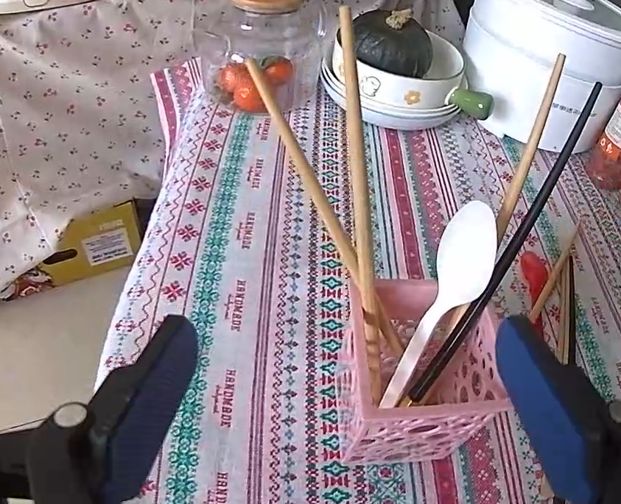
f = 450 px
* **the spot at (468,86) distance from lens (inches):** 19.6
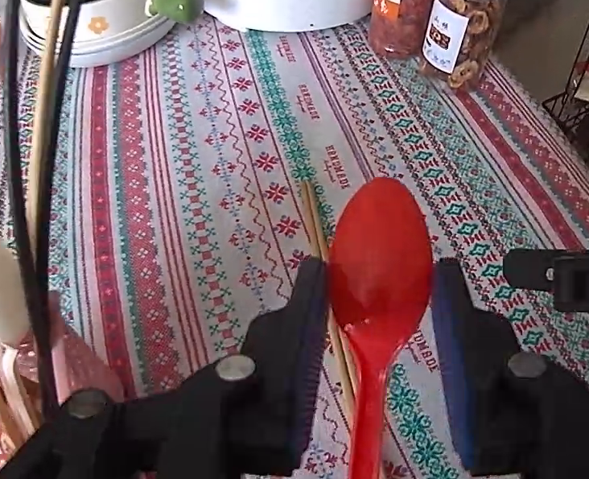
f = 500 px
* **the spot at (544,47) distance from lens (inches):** 36.9
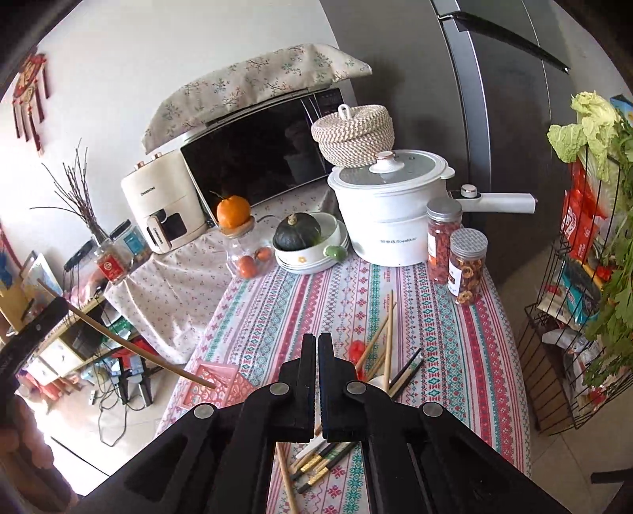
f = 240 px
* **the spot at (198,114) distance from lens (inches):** 16.6
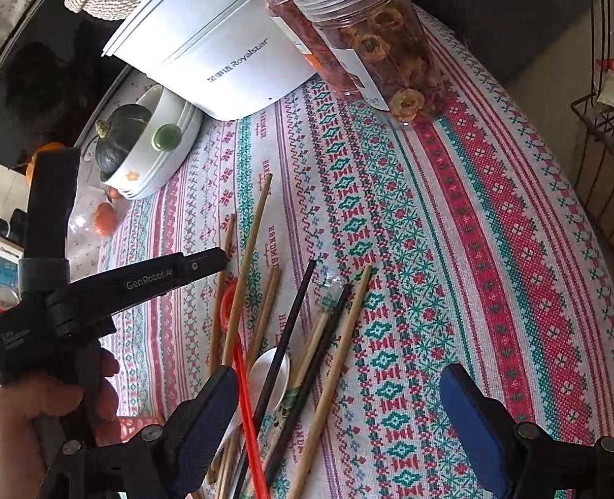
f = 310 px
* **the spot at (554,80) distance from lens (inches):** 16.0
